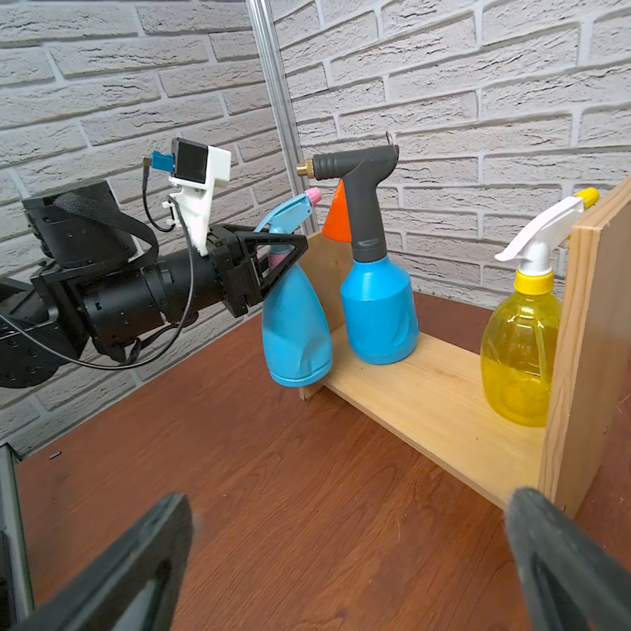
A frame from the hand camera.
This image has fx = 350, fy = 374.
> Camera's-eye view: which sideways move, left or right, would risk hitting the slim light-blue spray bottle seen at (298, 327)? Return JSON.
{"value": "left"}
> With x increasing rightward in the image, would sorting the list [the yellow spray bottle seen at (518, 355), the blue pressure sprayer seen at (378, 316)] by descending x leave it unchanged? Return JSON.
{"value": "yes"}
> Suppose the yellow spray bottle seen at (518, 355) stays put and the slim light-blue spray bottle seen at (298, 327) gets nudged away from it. Seen from the camera, does the slim light-blue spray bottle seen at (298, 327) slide left or right? Return JSON.
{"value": "left"}
